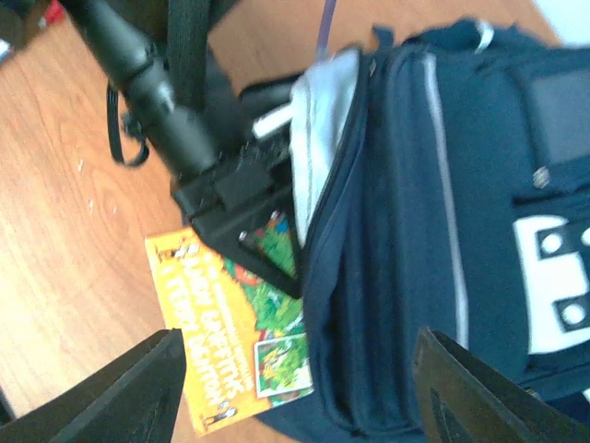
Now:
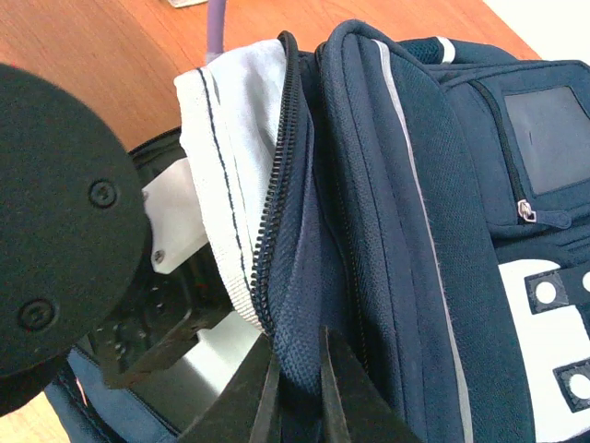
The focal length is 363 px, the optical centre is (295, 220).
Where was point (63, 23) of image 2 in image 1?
out of view
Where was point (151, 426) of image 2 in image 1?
hidden
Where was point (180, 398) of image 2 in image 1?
hidden
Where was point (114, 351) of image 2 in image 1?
moved
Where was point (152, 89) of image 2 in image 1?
hidden
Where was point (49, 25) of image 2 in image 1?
out of view
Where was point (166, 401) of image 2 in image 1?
hidden
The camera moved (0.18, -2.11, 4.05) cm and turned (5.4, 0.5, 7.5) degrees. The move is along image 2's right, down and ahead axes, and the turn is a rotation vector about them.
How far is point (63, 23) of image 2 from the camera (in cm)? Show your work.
In image 1: out of view, so can't triangulate
Depth by eye ≈ 33.0 cm
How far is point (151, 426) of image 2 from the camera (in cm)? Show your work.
In image 1: hidden, so can't triangulate
Depth by eye ≈ 21.9 cm
